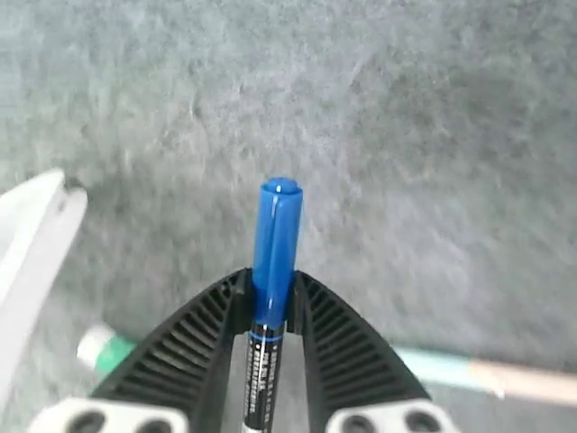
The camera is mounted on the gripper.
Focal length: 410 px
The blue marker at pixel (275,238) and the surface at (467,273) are 12 centimeters apart.
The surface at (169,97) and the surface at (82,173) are 7 centimeters apart.
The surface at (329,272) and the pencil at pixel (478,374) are 9 centimeters apart.
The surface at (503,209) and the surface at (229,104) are 14 centimeters apart.
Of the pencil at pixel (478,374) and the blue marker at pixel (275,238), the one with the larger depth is the pencil.
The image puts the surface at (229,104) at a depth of 21 centimeters.
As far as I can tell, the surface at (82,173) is 23 centimeters from the camera.
